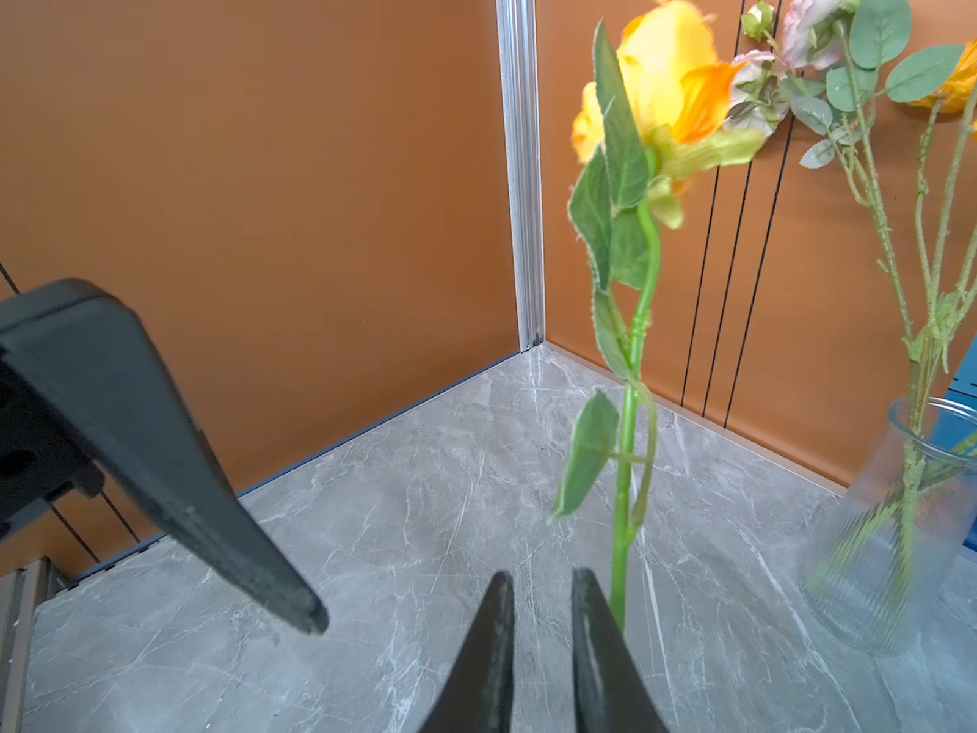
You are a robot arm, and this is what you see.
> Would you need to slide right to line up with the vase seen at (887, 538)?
Yep
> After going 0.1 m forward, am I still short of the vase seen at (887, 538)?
Yep
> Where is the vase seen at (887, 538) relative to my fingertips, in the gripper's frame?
Right 0.279 m; down 0.183 m; forward 0.166 m
